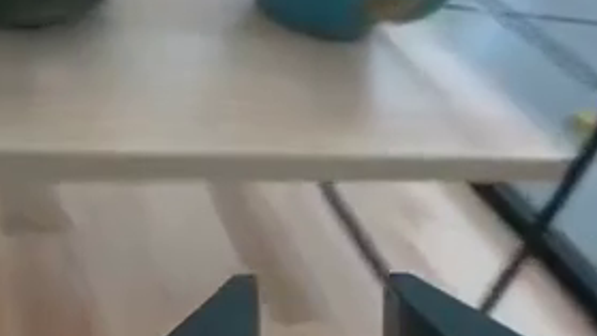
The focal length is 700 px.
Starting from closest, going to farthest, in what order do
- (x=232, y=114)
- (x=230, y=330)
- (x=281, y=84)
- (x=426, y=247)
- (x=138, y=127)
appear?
(x=230, y=330), (x=138, y=127), (x=232, y=114), (x=281, y=84), (x=426, y=247)

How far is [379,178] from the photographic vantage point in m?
0.270

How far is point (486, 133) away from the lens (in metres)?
0.307

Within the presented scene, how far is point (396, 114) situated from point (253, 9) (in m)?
0.093

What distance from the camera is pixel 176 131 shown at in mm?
234

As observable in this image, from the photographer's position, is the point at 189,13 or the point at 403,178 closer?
the point at 403,178

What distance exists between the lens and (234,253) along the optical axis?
0.417m

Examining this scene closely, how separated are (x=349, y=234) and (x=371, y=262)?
2.6 centimetres

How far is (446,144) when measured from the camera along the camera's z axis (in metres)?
0.286

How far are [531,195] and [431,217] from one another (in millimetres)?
90

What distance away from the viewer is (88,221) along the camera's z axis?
1.315ft

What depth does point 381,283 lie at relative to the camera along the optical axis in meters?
0.436

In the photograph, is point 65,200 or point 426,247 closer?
point 65,200

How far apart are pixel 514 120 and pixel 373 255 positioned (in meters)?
0.159

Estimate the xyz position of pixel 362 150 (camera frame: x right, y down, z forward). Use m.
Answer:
(0.023, -0.006, 0.263)

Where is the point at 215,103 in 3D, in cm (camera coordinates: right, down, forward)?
(-3.1, -2.4, 25.7)

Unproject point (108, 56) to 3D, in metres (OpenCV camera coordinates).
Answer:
(-0.073, -0.042, 0.260)

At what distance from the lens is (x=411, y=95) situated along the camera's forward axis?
31.5cm

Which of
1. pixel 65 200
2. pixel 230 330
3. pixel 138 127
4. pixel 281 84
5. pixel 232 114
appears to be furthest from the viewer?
pixel 65 200

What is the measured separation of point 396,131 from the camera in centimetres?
28.1

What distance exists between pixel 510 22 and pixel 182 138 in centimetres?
372.7

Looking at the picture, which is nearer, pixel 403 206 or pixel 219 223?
pixel 219 223

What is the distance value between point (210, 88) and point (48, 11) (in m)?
0.065
